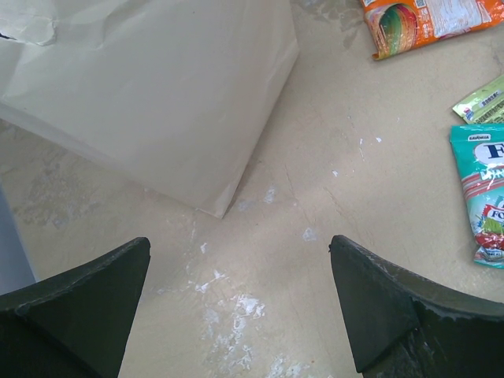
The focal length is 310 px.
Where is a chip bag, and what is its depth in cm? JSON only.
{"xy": [476, 143], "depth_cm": 36.0}
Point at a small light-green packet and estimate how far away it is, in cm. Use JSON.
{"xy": [482, 106], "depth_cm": 37.5}
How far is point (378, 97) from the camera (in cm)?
40.4
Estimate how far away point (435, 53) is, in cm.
40.7
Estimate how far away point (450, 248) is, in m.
0.353
